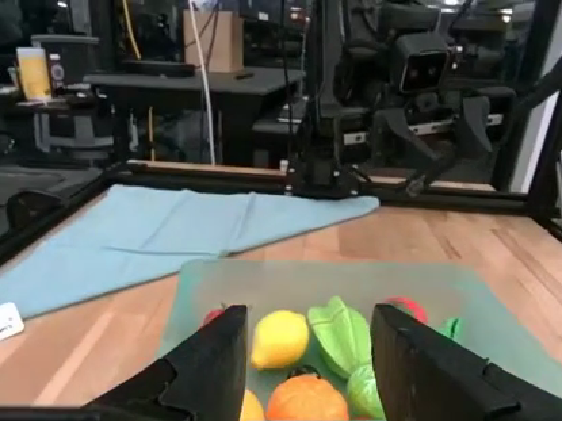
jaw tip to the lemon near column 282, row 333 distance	23.5 centimeters
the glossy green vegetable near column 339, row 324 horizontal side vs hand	right
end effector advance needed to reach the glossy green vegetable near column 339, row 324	21.3 centimeters
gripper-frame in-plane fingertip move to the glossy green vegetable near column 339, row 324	right: 4.3 centimeters, then down: 12.1 centimeters
